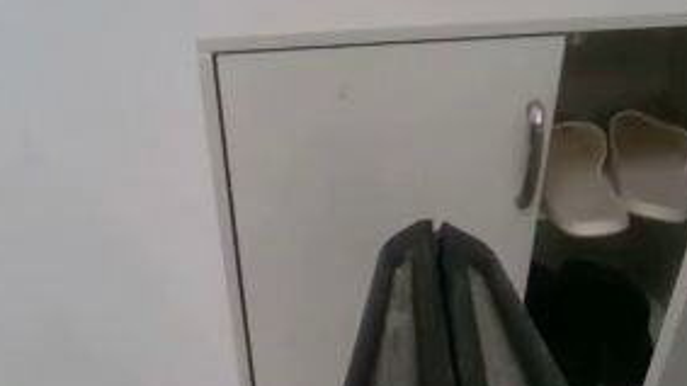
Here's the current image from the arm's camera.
lens-to-spot at pixel (166, 353) distance (cm)	106.8
lens-to-spot at pixel (355, 110) distance (cm)	58.4
lens-to-spot at pixel (625, 78) distance (cm)	94.4
lens-to-spot at pixel (319, 268) distance (cm)	65.2
lens-to-spot at pixel (566, 27) distance (cm)	57.6
lens-to-spot at pixel (30, 287) distance (cm)	98.2
the spot at pixel (127, 372) camera distance (cm)	107.6
